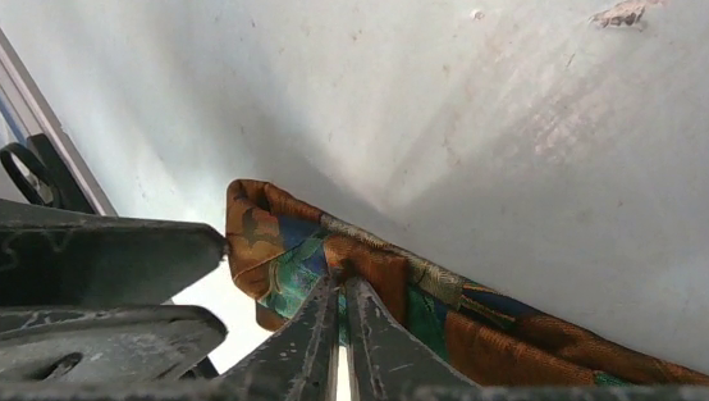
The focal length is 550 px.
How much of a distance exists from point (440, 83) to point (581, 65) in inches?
1.19

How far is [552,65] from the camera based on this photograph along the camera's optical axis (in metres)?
0.099

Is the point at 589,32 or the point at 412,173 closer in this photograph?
the point at 589,32

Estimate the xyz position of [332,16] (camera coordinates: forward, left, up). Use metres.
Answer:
(0.133, 0.005, 0.044)

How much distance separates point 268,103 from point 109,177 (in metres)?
0.163

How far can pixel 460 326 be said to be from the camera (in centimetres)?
12.6

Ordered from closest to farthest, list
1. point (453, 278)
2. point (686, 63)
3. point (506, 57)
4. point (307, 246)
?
point (686, 63) → point (506, 57) → point (453, 278) → point (307, 246)

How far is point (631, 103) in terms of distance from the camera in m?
0.092

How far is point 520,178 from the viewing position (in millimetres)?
112

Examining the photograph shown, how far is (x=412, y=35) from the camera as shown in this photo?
0.119 meters

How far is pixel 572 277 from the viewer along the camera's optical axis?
0.111 m

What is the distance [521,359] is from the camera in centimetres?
11.3

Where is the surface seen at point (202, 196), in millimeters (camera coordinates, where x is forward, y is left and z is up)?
(216, 60, 1)

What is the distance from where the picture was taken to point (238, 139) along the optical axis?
0.183 metres

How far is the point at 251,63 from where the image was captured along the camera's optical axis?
163 millimetres

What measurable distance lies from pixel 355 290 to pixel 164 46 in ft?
0.388

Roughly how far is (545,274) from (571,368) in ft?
0.063

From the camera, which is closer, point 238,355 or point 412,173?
point 238,355

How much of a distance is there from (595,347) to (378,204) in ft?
0.203

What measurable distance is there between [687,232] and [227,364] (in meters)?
0.079

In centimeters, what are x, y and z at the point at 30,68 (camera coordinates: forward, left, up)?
(32.0, 19.1, 7.7)

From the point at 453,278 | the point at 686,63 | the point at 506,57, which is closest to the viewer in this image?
the point at 686,63

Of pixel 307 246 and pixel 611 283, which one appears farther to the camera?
pixel 307 246
